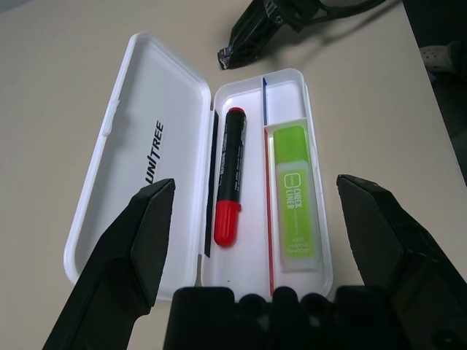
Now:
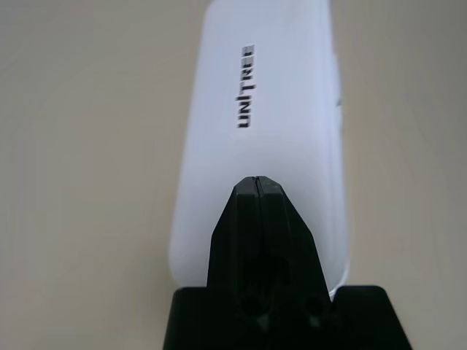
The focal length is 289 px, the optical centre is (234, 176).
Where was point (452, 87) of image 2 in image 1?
[388, 148]
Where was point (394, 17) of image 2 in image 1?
[343, 95]
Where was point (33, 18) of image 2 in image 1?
[77, 121]
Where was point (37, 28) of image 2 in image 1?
[81, 128]
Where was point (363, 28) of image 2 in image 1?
[320, 106]
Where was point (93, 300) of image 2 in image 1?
[133, 339]
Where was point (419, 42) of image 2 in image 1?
[363, 114]
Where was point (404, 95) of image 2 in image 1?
[353, 158]
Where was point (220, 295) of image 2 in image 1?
on the gripper
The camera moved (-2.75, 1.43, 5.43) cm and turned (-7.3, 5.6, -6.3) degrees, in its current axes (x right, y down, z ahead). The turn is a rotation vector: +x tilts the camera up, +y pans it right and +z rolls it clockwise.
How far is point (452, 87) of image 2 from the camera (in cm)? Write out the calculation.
Same point in image 1: (388, 148)
Lens distortion: small
Corrected for the turn = (388, 148) rotated by (7.3, -5.6, 6.3) degrees = (360, 128)
Disparity in x = 360 - 452 = -92 px
Pixels from centre = 360 - 234 = 126 px
Depth = (focal length * move right - pixels from centre * move ahead) / disparity = (289 * (-2.75) - 126 * 5.43) / (-92) = (-794.75 - 684.18) / (-92) = -1478.93 / (-92) = 16.1 cm
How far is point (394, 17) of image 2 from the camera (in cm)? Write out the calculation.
Same point in image 1: (343, 95)
Lens distortion: small
Corrected for the turn = (343, 95) rotated by (7.3, -5.6, 6.3) degrees = (326, 68)
Disparity in x = 326 - 394 = -68 px
Pixels from centre = 326 - 234 = 92 px
Depth = (focal length * move right - pixels from centre * move ahead) / disparity = (289 * (-2.75) - 92 * 5.43) / (-68) = (-794.75 - 499.56) / (-68) = -1294.31 / (-68) = 19.0 cm
